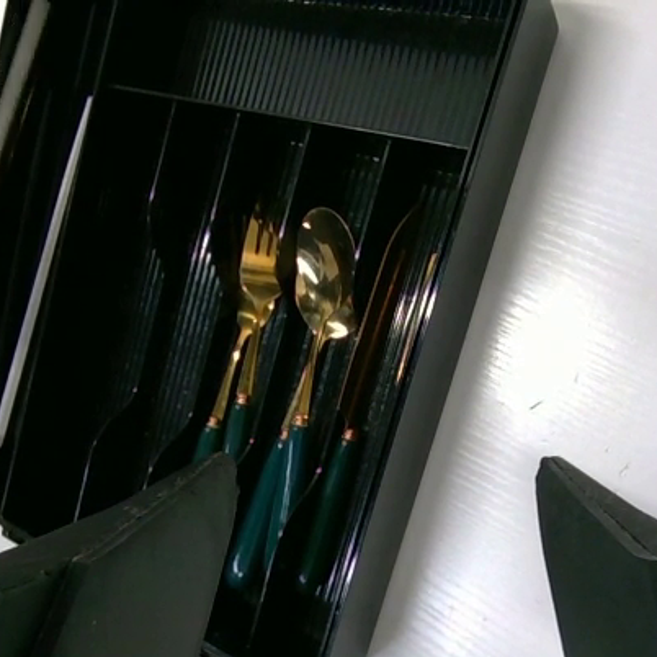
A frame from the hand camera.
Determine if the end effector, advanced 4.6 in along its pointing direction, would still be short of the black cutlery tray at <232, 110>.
Yes.

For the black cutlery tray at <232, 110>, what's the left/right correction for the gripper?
Relative to the jaws, the side-to-side position of the black cutlery tray at <232, 110> is 3.1 in left.

